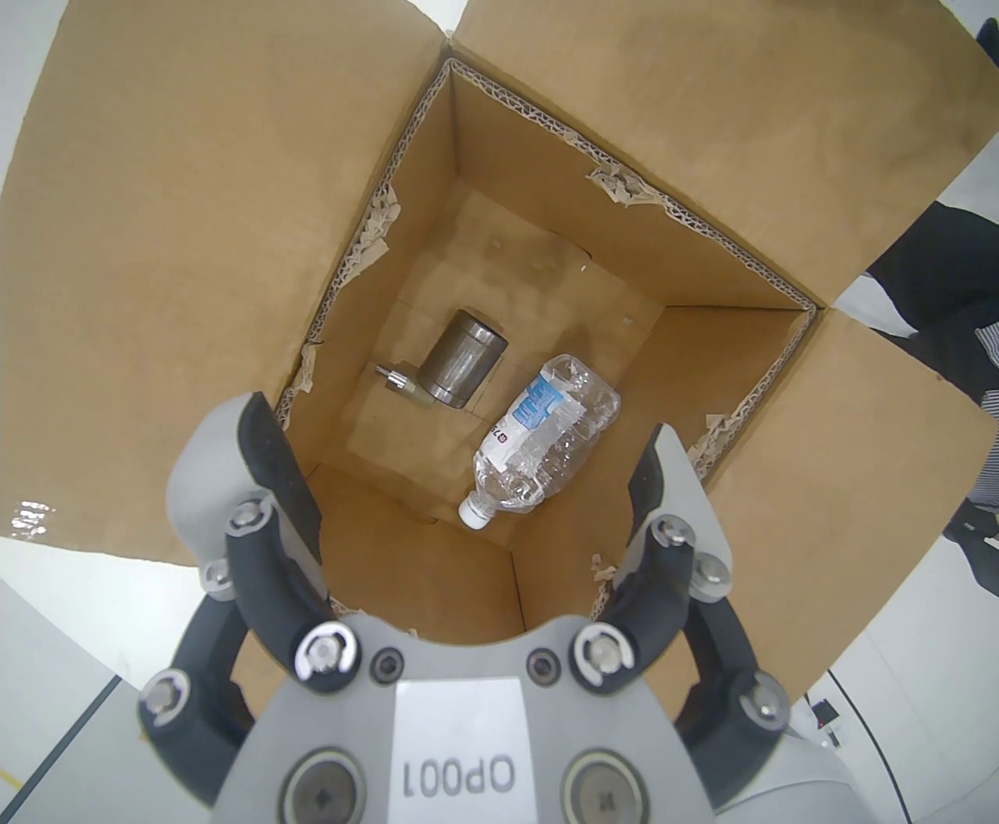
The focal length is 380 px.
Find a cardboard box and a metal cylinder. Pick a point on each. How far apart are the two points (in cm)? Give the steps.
Cardboard box: pixel (240, 196), depth ≈ 15.1 cm
Metal cylinder: pixel (463, 356), depth ≈ 30.0 cm
Offset in the image plane ≈ 10.1 cm
Depth offset = 30.0 - 15.1 = 14.9 cm
Total distance = sqrt(offset in the image plane^2 + depth offset^2) = sqrt(10.1^2 + 14.9^2) = 18.0 cm
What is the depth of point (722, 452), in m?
0.212
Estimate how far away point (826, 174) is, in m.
0.158
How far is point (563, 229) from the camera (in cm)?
30.0
